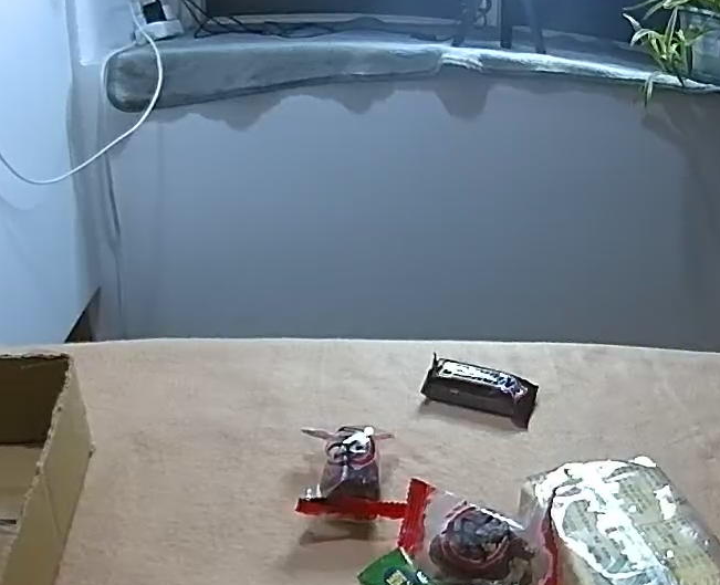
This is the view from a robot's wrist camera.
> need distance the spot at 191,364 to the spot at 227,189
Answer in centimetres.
around 44.1 centimetres
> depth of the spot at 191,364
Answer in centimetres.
around 47.4 centimetres
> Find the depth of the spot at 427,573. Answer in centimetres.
around 29.4 centimetres
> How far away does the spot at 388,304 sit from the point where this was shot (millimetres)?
around 942 millimetres
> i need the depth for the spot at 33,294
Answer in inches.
around 26.8 inches
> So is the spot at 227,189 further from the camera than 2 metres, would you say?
nope
